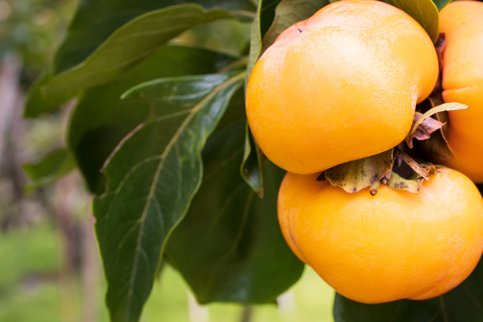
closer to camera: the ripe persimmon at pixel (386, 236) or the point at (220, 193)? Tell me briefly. Looks like the ripe persimmon at pixel (386, 236).
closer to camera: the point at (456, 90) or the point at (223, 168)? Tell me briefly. Looks like the point at (456, 90).
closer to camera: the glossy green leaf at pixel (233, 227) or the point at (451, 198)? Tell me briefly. Looks like the point at (451, 198).
